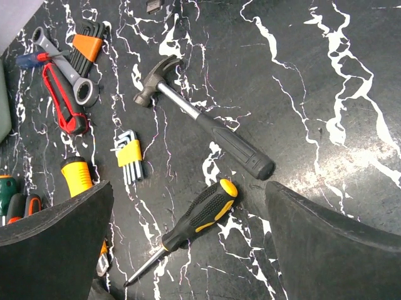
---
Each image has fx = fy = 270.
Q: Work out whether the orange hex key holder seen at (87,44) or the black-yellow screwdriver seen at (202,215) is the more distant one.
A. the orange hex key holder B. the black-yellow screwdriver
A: A
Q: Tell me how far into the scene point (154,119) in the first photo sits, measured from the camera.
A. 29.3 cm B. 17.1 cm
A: A
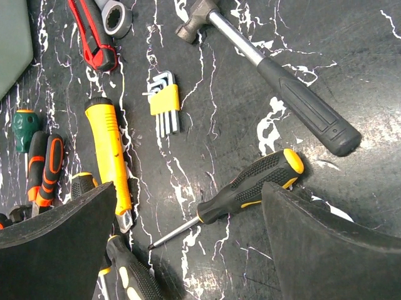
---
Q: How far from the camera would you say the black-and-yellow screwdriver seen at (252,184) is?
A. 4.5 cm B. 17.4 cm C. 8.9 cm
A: B
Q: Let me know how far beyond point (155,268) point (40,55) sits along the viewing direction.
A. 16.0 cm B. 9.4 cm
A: A
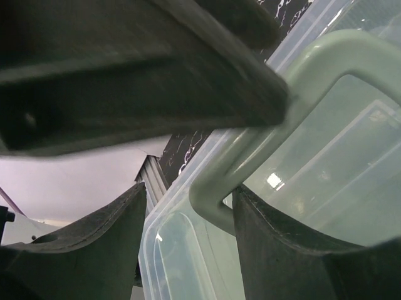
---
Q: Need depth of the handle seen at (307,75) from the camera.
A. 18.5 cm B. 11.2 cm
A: B
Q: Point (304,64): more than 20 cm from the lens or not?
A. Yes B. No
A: B
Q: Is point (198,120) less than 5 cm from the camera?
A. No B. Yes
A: A
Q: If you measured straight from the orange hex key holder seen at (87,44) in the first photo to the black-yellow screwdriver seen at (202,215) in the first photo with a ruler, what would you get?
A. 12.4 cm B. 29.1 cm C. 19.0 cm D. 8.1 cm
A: B
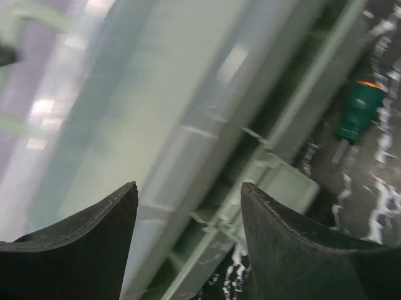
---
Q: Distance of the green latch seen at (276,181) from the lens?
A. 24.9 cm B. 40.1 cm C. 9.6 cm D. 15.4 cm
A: A
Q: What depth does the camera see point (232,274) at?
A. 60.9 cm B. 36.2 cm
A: B
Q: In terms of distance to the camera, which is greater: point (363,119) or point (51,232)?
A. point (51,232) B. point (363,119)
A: B
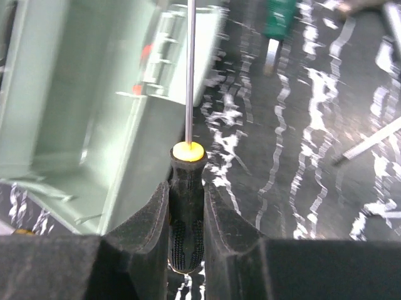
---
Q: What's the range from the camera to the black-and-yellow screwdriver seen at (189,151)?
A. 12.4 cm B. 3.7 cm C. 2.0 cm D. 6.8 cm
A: A
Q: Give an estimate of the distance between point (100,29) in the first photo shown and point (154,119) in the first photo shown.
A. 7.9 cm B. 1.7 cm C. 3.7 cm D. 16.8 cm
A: D
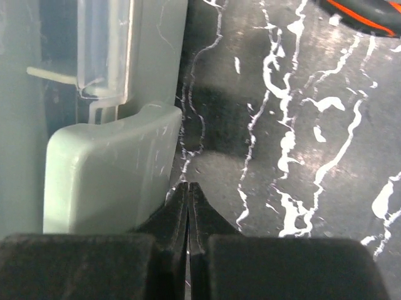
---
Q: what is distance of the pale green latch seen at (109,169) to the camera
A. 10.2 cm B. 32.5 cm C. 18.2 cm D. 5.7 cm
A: A
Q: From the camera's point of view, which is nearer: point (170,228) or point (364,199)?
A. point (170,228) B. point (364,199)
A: A
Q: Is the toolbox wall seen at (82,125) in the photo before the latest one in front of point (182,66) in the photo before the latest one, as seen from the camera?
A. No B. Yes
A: A
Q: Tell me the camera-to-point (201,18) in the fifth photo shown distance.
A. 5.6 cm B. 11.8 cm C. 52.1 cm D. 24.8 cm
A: D
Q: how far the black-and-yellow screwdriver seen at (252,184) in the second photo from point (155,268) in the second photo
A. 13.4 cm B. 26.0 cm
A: A
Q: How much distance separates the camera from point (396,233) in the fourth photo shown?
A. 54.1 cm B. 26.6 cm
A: B
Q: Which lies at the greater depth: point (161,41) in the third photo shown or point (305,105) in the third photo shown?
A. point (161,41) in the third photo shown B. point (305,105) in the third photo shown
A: B
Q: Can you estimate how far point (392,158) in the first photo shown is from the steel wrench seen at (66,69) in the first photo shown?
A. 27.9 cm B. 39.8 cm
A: B
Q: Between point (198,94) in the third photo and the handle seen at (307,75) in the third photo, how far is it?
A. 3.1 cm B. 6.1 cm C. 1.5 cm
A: B
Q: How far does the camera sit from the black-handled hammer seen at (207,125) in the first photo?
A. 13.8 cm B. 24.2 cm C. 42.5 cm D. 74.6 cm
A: B
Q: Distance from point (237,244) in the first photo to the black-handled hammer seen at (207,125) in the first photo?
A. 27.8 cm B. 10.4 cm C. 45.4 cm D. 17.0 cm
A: B
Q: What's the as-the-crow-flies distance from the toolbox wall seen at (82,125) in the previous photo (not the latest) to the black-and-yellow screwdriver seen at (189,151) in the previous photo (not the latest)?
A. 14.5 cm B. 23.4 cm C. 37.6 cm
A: C
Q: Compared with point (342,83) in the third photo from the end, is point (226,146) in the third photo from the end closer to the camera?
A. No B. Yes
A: B
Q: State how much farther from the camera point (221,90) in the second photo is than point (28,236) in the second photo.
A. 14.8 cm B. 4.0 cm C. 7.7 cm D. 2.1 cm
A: A
